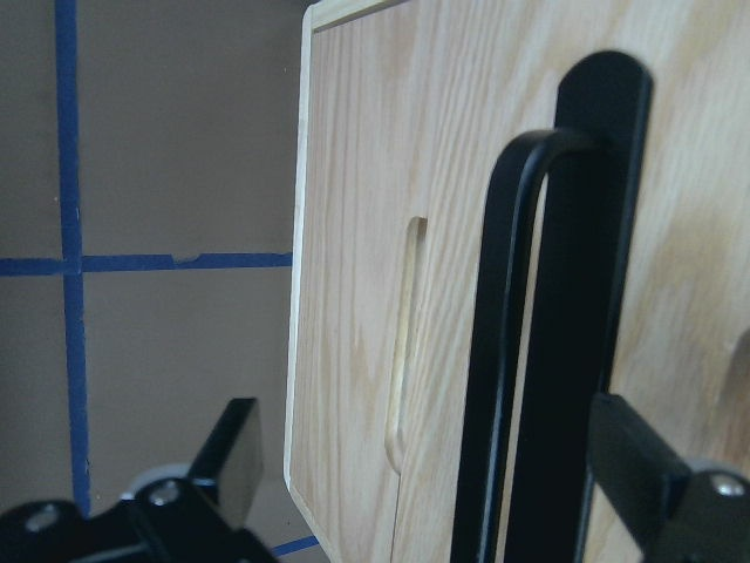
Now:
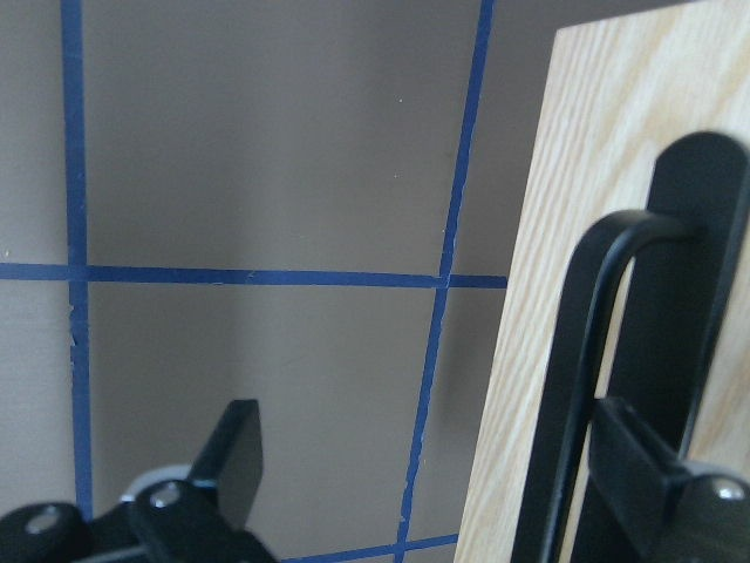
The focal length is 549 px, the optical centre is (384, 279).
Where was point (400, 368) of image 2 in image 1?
[28, 383]
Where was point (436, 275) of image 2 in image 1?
[58, 257]
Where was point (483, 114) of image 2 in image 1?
[83, 43]
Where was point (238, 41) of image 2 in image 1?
out of view
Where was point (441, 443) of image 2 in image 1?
[119, 471]
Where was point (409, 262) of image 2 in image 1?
[9, 241]
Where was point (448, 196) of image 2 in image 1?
[52, 152]
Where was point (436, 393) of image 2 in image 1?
[96, 409]
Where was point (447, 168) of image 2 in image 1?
[41, 114]
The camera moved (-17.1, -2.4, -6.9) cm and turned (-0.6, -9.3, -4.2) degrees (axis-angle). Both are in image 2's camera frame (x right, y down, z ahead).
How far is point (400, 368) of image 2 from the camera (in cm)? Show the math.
Match in image 1: (28, 383)
Lens distortion: small
Corrected for the turn = (28, 383) rotated by (0.6, 9.3, 4.2) degrees = (138, 348)
Parallax in x = 138 − 400 = -262 px
Pixels from centre = 138 − 384 = -246 px
Depth = (focal length × move right − pixels from centre × move ahead) / parallax = (549 × (-17.1) − (-246) × (-6.9)) / (-262) = (-9387.9 − 1697.4) / (-262) = -11085.3 / (-262) = 42.3 cm
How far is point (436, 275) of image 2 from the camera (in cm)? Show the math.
Match in image 1: (58, 257)
Lens distortion: small
Corrected for the turn = (58, 257) rotated by (0.6, 9.3, 4.2) degrees = (171, 234)
Parallax in x = 171 − 436 = -265 px
Pixels from centre = 171 − 384 = -213 px
Depth = (focal length × move right − pixels from centre × move ahead) / parallax = (549 × (-17.1) − (-213) × (-6.9)) / (-265) = (-9387.9 − 1469.7) / (-265) = -10857.6 / (-265) = 41.0 cm
